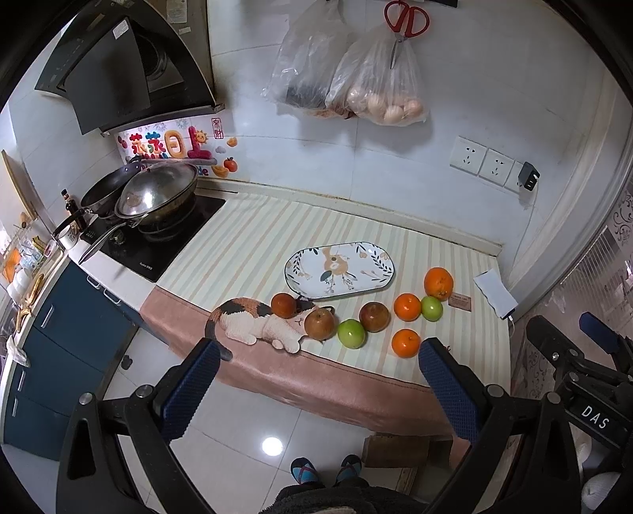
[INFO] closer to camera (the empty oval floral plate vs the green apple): the green apple
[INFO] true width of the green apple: 2 inches
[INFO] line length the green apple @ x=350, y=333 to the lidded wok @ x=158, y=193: 26 inches
